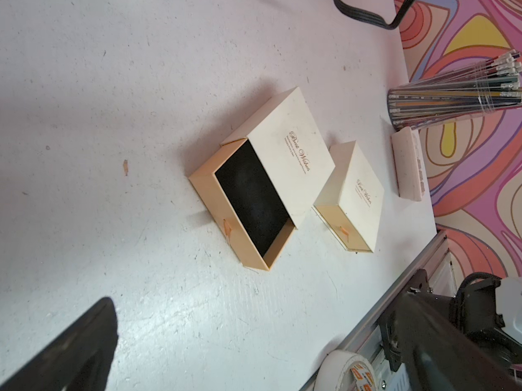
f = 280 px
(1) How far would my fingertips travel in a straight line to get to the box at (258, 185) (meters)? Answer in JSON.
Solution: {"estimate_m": 0.142}
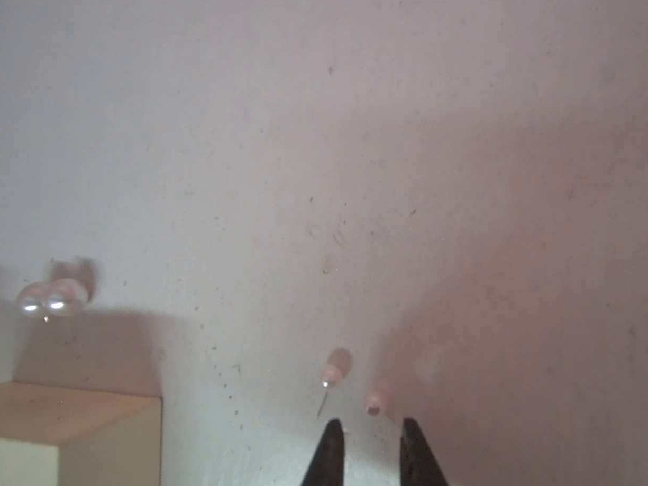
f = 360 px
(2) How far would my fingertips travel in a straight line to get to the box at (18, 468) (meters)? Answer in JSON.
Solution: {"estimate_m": 0.098}
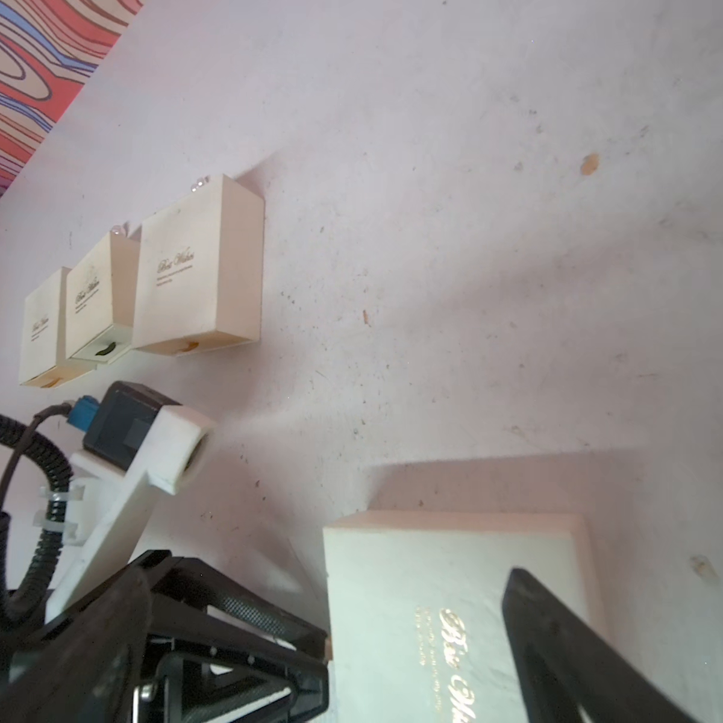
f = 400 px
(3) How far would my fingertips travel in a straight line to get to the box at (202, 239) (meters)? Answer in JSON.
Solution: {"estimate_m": 0.215}
